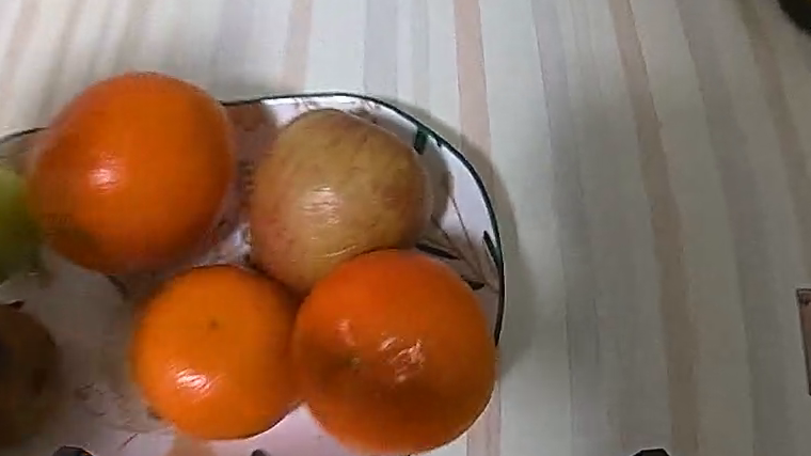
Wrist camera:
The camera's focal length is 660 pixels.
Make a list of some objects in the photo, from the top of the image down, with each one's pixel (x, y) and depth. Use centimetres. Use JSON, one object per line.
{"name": "orange fruit", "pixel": [136, 172], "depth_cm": 21.6}
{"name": "orange fruit", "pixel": [210, 351], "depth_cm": 21.0}
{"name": "orange fruit", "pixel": [394, 354], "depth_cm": 18.5}

